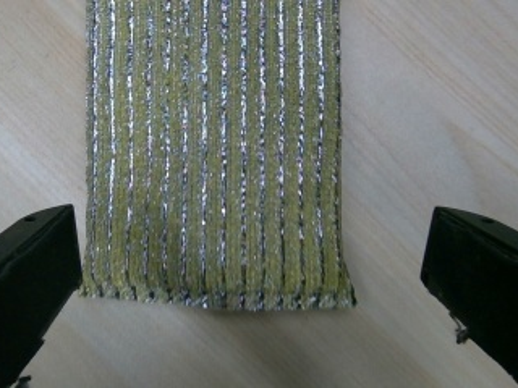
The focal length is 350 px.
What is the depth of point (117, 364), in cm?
13.0
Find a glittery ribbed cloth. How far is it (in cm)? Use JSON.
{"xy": [214, 109], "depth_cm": 12.9}
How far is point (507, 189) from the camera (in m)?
0.12
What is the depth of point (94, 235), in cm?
13.0
